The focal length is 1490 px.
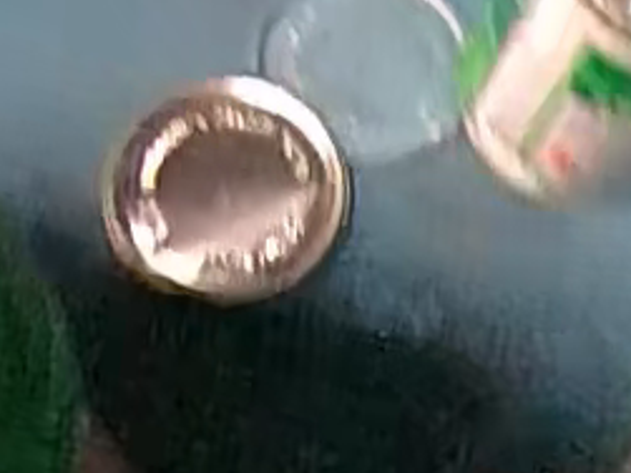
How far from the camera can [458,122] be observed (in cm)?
99.5

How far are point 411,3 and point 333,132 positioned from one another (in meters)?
0.11

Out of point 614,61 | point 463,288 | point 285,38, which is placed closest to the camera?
point 614,61

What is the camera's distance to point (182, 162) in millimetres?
985

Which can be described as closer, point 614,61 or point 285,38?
point 614,61

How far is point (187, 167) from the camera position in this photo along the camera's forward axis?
3.230 ft

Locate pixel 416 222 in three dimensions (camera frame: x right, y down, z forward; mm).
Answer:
(65, -9, 972)

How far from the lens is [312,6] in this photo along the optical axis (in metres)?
1.06

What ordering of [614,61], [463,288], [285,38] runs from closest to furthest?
[614,61] → [463,288] → [285,38]

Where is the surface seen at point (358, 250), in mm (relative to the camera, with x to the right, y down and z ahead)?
(28, 9, 965)

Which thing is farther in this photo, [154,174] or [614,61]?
[154,174]

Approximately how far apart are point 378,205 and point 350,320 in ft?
0.28

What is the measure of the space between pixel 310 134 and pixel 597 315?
8.76 inches

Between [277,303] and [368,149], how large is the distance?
132 millimetres

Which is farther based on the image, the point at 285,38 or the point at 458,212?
the point at 285,38

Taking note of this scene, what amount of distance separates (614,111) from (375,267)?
185mm

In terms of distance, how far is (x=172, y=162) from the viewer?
986 mm

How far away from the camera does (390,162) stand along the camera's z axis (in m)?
1.00

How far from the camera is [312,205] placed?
38.58 inches

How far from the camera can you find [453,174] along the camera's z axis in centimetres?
98.8

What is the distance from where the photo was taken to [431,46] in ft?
3.33

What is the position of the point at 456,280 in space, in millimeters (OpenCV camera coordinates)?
(89, 28, 946)

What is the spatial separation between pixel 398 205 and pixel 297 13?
0.18 meters
